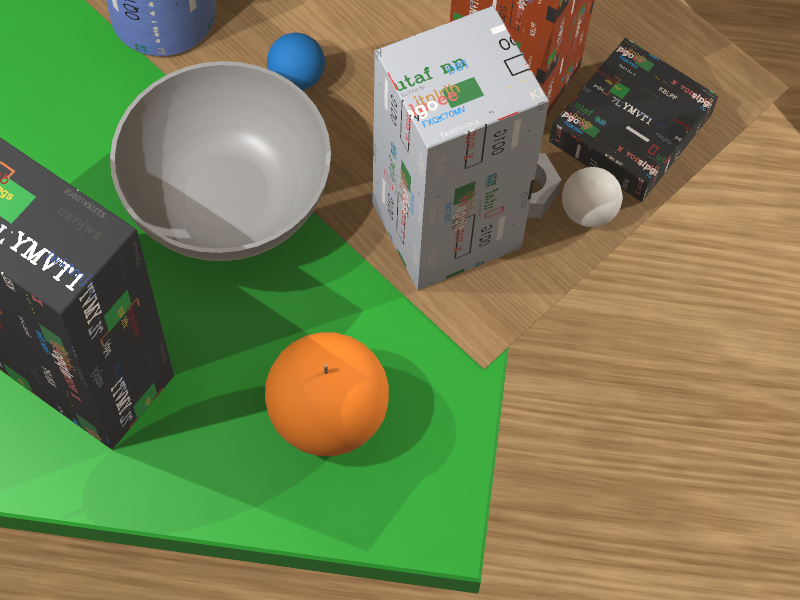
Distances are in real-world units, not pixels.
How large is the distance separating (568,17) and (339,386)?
0.277 meters

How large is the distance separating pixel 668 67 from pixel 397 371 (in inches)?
11.22

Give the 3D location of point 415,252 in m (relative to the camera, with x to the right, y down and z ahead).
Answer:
(0.010, -0.030, 1.088)

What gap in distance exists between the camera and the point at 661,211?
79.87 inches

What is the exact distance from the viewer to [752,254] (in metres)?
2.007

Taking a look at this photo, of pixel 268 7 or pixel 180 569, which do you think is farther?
pixel 180 569

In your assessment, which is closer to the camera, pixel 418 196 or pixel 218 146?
pixel 418 196

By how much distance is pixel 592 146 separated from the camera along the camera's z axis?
114.6cm

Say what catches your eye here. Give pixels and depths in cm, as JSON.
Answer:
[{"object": "bowl", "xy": [221, 160], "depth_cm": 116.0}]

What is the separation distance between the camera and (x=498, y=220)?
1085 mm

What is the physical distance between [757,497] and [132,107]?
100.9cm

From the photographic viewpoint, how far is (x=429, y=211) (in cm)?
102.9

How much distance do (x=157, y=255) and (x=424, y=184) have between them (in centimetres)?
22.5

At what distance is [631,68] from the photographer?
1.173 m

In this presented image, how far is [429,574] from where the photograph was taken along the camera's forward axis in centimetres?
104.8

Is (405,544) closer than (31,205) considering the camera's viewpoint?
No

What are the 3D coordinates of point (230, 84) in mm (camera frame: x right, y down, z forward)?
(-113, -144, 1148)

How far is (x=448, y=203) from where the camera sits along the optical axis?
1.031 meters
